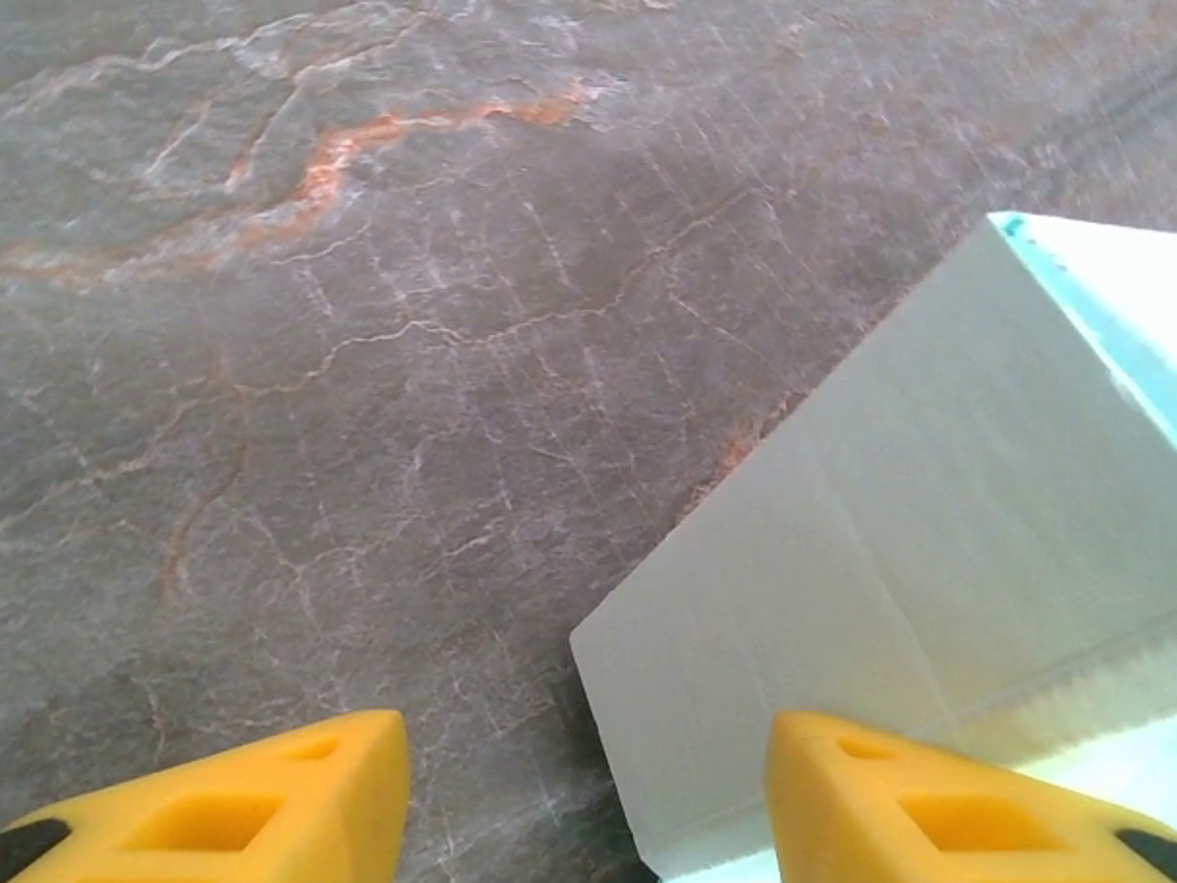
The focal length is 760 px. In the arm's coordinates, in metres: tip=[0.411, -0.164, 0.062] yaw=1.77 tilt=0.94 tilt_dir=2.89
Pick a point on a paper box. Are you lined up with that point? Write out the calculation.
Paper box: pixel (955, 558)
Going straight down, the gripper lands at: (445, 747)
Offset right in the picture: about 0.022 m
Offset up in the picture: about 0.018 m
Picture right, in the arm's axes = (cos(yaw), sin(yaw)) = (cos(1.77), sin(1.77)) = (-0.198, 0.980)
Picture up, in the arm's axes = (-sin(yaw), cos(yaw)) = (-0.980, -0.198)
Move = offset right * picture right + offset up * picture up = 0.022 * (-0.198, 0.980) + 0.018 * (-0.980, -0.198) = (-0.022, 0.018) m
Goal = tip + move = (0.411, -0.164) + (-0.022, 0.018) = (0.389, -0.146) m
Distance to move = sqrt((-0.022)^2 + 0.018^2) = 0.028 m
Lined up (within 0.02 m)? 0.028 >= 0.02, so no
